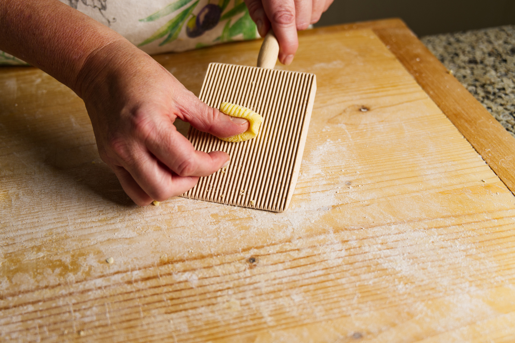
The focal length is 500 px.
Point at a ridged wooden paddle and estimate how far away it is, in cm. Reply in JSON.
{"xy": [274, 140], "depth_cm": 35.0}
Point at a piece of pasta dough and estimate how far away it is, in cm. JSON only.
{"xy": [242, 114], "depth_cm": 34.2}
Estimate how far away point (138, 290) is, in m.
0.303
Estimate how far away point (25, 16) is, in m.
0.355
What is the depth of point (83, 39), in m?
0.344
